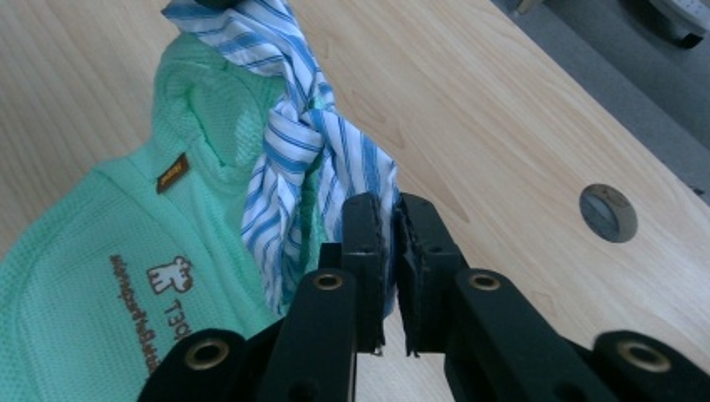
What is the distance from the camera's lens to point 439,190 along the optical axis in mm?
259

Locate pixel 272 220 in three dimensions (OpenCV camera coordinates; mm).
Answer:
(-22, 5, 100)

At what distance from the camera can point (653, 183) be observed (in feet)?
0.956

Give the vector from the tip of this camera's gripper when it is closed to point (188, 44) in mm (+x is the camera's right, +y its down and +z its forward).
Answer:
(-69, -65, 18)

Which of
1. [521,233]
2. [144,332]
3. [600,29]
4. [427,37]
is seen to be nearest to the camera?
[144,332]

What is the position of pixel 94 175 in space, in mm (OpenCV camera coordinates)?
(-161, -17, 224)

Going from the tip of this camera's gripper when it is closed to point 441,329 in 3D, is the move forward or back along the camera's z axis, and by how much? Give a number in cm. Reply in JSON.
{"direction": "back", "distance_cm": 3.5}

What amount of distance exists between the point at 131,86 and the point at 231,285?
0.164 metres

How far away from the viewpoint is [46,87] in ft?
0.799

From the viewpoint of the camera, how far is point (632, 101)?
1074 millimetres

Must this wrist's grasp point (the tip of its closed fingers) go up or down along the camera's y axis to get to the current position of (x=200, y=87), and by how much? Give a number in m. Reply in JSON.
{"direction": "up", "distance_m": 0.054}

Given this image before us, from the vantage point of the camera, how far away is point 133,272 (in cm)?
20.3

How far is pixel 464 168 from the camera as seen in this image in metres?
0.270

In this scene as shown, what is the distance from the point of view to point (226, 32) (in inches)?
3.98

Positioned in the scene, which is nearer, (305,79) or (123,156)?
(305,79)

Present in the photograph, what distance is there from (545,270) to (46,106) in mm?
352

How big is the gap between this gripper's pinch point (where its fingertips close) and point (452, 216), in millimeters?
152

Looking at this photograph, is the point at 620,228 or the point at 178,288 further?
the point at 620,228

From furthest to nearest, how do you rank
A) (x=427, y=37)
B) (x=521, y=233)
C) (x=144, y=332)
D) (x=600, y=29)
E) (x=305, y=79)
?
(x=600, y=29) > (x=427, y=37) > (x=521, y=233) > (x=144, y=332) > (x=305, y=79)

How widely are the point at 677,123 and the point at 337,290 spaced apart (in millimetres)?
1407

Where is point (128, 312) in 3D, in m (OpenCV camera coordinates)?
(-0.122, 0.060, 0.195)

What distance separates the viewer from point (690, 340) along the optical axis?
0.242m

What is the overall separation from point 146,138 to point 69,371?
0.461 feet

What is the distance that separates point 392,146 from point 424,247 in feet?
0.649

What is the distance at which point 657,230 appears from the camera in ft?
0.898

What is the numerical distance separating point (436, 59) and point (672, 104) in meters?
1.203

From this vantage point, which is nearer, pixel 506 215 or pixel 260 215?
pixel 260 215
